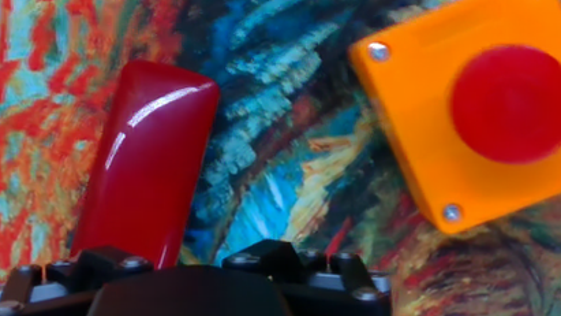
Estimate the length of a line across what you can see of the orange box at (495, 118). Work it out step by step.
True size ≈ 7.8 cm
Endpoints: (446, 5), (532, 202)
Apparent size = √((532 − 446)² + (202 − 5)²) = 215 px
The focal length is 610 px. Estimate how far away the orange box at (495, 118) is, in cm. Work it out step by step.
Depth = focal length × true size / apparent size = 610 × 7.8 / 215 = 22.1 cm
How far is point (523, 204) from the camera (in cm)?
22.7
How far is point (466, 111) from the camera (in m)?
0.208
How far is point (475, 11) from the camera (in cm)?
22.7
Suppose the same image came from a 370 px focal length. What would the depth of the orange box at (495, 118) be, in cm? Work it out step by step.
Depth = focal length × true size / apparent size = 370 × 7.8 / 215 = 13.4 cm
